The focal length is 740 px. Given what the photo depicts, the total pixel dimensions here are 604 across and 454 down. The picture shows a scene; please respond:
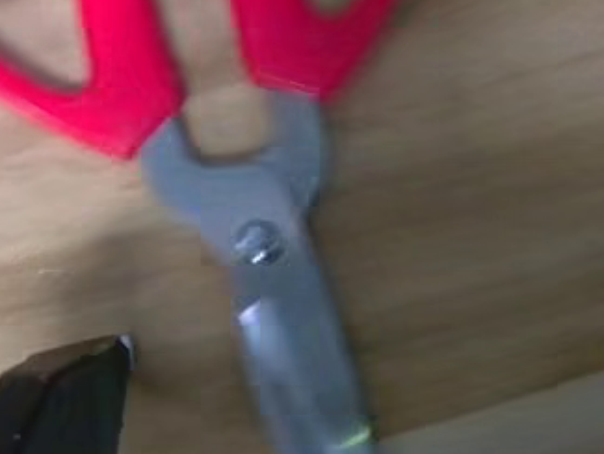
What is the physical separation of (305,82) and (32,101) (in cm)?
4.0

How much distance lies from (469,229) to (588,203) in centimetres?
1.9

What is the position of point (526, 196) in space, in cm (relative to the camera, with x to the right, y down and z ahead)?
(3.4, -0.5, 11.1)

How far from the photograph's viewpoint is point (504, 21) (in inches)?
4.54

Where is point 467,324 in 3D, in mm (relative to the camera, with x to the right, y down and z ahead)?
(25, 15, 108)

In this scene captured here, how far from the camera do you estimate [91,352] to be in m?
0.089

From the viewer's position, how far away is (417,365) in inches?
4.23

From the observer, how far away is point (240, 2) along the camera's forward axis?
0.114m

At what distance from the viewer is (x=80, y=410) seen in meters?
0.081

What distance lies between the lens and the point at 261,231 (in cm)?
10.8

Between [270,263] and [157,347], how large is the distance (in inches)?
0.83

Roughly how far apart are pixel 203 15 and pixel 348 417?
65 millimetres

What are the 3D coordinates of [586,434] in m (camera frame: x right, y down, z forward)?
(0.042, 0.031, 0.106)

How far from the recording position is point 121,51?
0.113 metres

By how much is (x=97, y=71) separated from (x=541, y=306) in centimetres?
7.5

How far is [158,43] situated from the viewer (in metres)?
0.114

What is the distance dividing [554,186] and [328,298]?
0.039 meters

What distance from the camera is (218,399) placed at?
10.7cm
